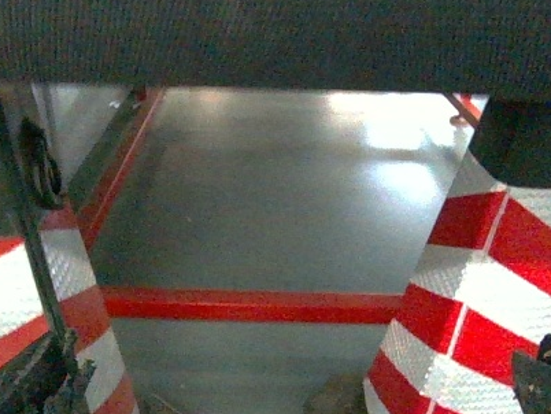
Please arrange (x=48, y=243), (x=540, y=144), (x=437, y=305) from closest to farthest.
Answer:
(x=48, y=243) → (x=540, y=144) → (x=437, y=305)

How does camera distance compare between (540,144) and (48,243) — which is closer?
(48,243)

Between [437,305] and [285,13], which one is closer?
[285,13]

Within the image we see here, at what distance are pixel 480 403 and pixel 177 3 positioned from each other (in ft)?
2.006

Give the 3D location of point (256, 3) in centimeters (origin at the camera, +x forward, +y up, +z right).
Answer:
(13.3, 4.8, -0.4)

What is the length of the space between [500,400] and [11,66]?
0.630 m

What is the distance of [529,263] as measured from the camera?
0.557 metres

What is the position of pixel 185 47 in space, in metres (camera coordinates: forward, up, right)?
(0.145, 0.041, -0.023)

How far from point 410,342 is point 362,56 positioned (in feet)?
1.901

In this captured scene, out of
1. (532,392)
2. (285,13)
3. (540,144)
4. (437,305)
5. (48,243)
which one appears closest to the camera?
(532,392)

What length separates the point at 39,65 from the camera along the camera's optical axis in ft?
0.475

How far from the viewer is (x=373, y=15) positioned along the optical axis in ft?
0.455

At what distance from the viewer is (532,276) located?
22.18 inches

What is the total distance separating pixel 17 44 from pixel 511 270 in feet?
1.730

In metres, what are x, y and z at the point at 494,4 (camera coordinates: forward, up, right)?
(0.139, 0.049, 0.053)

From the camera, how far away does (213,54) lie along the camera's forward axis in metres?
0.146

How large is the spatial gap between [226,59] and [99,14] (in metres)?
0.033

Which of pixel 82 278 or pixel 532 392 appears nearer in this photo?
pixel 532 392

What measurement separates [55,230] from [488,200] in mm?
404

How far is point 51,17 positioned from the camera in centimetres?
13.6

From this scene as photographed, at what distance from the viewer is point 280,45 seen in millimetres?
143

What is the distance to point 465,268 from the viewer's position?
0.572 meters

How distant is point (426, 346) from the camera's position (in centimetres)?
62.4
